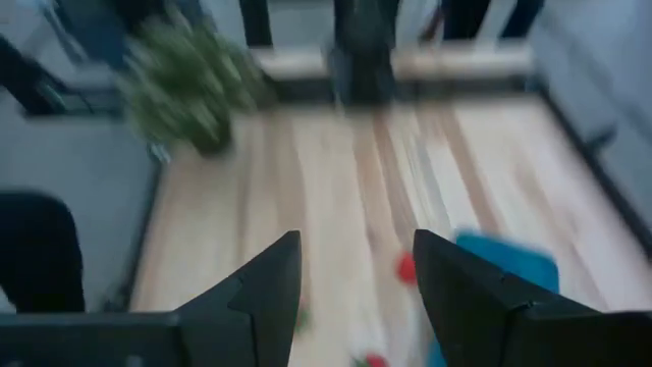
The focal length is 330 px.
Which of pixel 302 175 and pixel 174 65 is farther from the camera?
pixel 302 175

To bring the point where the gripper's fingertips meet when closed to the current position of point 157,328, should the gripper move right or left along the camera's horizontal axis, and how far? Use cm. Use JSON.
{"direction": "left", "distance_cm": 2.9}

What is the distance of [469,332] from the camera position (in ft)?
0.24

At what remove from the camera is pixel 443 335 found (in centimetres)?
8.6

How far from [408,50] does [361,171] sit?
37.3 cm

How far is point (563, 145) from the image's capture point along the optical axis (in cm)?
60.2

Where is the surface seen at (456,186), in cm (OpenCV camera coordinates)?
(21.5, 0.0, 54.6)

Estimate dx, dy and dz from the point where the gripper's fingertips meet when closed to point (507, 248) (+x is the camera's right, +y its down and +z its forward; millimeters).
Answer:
(222, 62, 313)

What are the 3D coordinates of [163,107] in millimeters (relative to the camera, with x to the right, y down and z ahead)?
(-207, -99, 415)

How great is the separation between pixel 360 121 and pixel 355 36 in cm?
15.3

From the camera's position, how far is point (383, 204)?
524 mm

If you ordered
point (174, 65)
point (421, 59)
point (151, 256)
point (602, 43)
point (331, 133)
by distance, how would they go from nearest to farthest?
point (174, 65)
point (151, 256)
point (331, 133)
point (421, 59)
point (602, 43)

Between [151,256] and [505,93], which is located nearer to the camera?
[151,256]

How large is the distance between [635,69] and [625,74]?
0.11m

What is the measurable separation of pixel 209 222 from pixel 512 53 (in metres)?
0.75

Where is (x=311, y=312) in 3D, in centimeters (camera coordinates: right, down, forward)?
(-2.0, 16.4, 42.7)

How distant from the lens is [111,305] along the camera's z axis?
1.348 feet

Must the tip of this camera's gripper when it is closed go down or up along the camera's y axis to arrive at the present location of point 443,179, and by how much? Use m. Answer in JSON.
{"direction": "up", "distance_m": 0.028}

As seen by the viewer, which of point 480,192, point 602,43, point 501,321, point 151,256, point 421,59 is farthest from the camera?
point 602,43

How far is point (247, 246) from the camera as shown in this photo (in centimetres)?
47.9

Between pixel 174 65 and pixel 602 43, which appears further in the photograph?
pixel 602 43

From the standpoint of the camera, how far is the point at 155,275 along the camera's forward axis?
45.2cm

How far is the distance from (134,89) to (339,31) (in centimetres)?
34.0

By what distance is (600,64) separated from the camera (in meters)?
2.18

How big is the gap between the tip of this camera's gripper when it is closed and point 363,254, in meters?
0.38

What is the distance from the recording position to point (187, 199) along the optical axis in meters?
0.52

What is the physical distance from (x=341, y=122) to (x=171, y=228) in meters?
0.35
